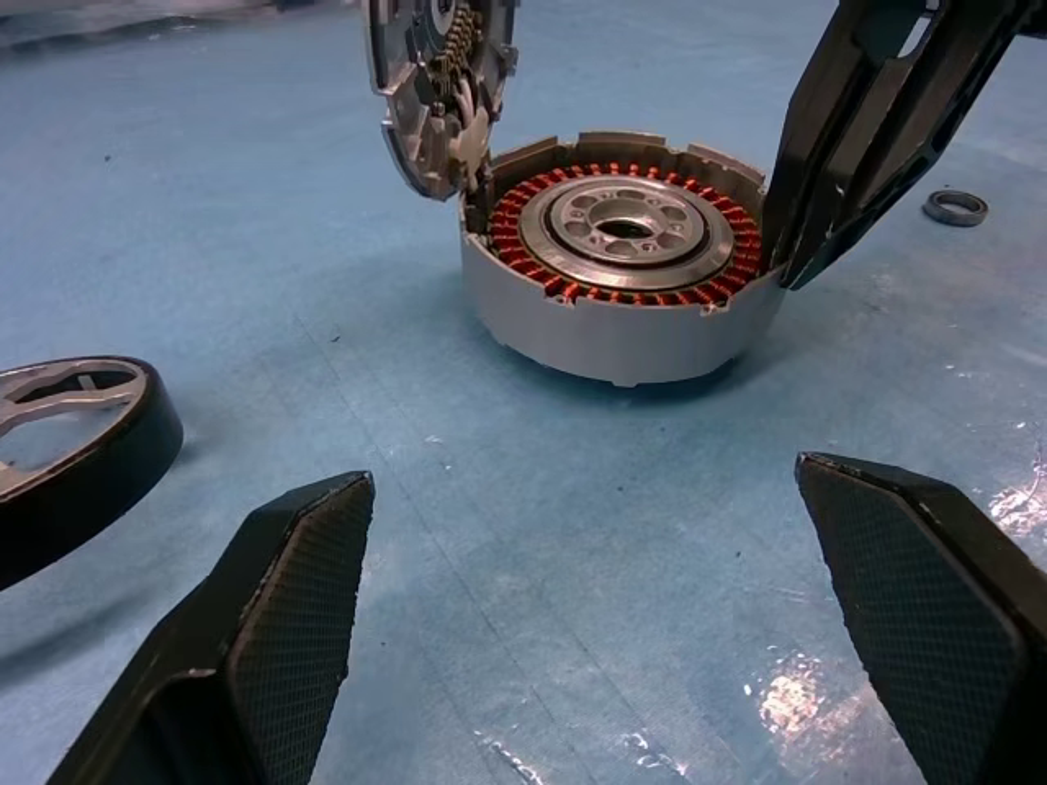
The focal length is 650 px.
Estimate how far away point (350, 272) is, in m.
0.215
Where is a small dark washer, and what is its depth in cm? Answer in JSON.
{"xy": [954, 206], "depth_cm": 25.1}
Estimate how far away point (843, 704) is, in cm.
11.6
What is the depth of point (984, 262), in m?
0.225
